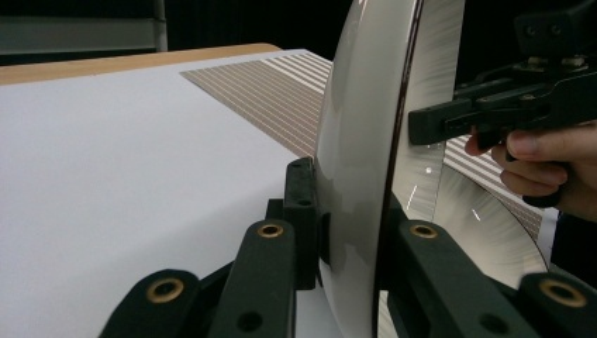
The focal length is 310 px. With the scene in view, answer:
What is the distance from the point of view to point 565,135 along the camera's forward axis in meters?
0.193

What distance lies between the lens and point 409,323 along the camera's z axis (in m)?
0.069

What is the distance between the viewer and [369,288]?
0.076 meters

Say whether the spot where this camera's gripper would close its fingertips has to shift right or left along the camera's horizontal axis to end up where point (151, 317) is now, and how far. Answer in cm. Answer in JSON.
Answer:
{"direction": "left", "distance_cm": 3.4}

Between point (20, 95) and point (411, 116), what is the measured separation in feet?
1.224

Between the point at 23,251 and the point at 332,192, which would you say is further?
the point at 23,251

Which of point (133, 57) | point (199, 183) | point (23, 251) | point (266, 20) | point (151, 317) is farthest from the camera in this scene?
point (266, 20)

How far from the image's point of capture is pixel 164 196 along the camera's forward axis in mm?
241

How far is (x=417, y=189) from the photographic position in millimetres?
204

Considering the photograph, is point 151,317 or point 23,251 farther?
point 23,251

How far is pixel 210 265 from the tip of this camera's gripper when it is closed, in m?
0.125

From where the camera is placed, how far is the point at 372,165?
2.80 inches

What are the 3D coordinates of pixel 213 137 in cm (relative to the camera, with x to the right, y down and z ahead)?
(-8.9, -3.3, 31.7)

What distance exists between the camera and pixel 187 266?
19.8 centimetres

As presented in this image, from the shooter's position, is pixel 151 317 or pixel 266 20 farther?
pixel 266 20

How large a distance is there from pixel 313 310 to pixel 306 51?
1.767ft

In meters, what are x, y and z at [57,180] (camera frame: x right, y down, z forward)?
(-0.184, 0.009, 0.231)

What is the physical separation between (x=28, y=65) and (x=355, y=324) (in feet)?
1.568

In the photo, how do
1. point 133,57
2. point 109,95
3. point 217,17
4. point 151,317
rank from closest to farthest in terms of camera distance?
point 151,317, point 109,95, point 133,57, point 217,17

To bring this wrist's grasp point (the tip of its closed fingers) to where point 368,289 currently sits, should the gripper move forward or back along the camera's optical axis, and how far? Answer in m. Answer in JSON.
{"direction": "back", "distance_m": 0.037}

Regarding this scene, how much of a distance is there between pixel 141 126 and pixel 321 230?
0.283 meters

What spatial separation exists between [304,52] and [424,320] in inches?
23.98

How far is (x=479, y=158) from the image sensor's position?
0.403 meters

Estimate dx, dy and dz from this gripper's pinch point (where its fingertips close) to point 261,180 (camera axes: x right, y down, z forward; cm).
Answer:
(-4.4, 0.3, 16.7)

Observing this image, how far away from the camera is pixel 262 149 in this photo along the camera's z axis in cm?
31.9

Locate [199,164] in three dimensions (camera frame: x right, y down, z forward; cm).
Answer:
(-9.1, -0.5, 28.0)

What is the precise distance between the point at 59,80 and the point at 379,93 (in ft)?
1.339
